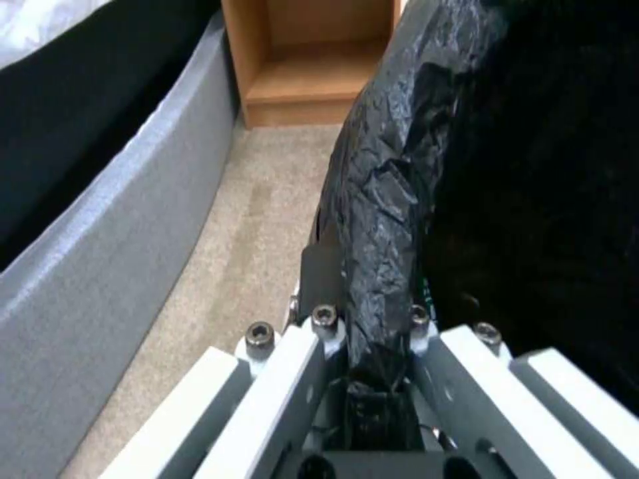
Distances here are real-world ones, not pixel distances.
| Distance (pixel (x=132, y=317), pixel (x=235, y=32)) | 55.0 cm |
| Distance (pixel (x=59, y=272), pixel (x=512, y=199)) | 46.3 cm |
| Distance (pixel (x=327, y=30), pixel (x=55, y=429)) | 100.0 cm |
